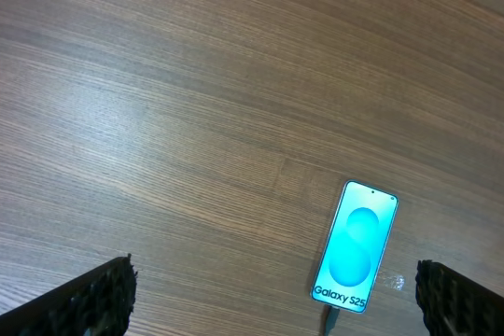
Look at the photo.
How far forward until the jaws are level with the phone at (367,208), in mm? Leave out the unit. 234
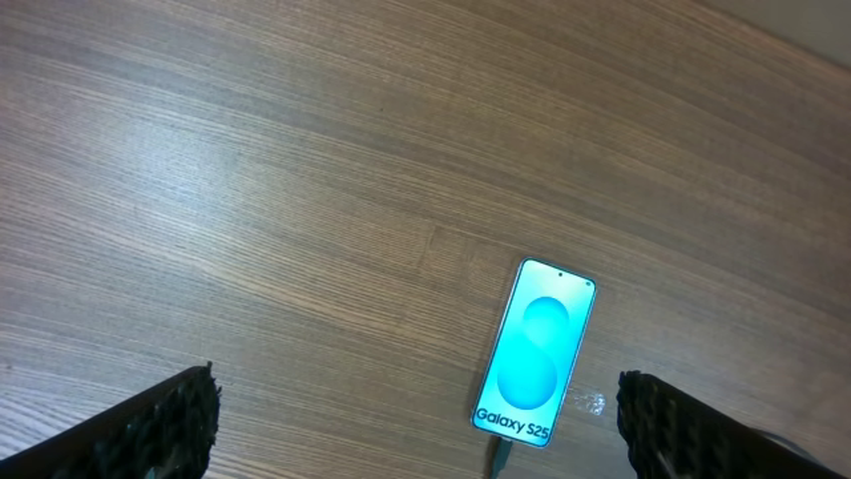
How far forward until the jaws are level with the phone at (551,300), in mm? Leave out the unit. 232
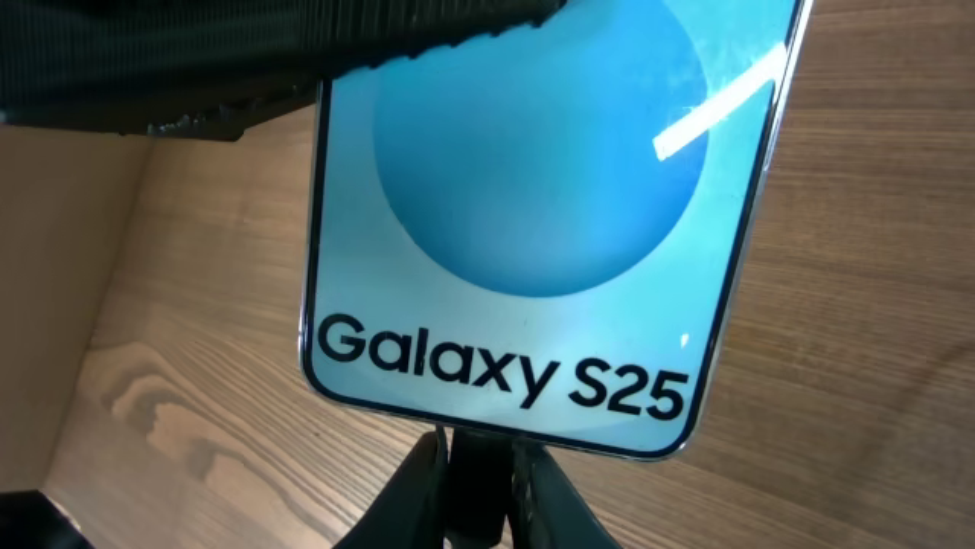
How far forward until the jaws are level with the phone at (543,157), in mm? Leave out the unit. 7
